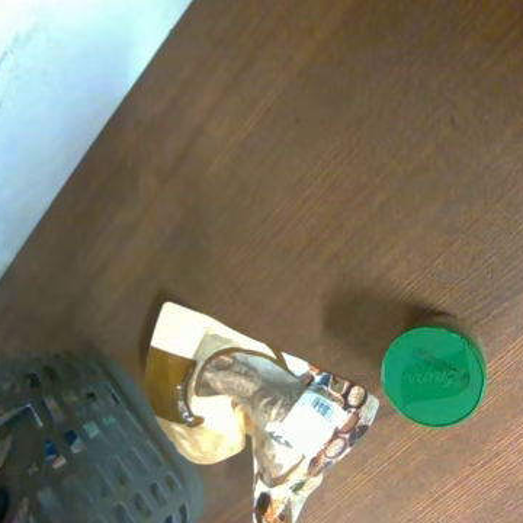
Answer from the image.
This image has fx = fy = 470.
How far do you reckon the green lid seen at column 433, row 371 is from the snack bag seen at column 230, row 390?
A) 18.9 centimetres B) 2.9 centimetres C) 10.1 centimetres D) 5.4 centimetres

A) 18.9 centimetres

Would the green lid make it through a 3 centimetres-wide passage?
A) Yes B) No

B) No

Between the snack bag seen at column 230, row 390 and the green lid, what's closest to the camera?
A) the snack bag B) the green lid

B) the green lid

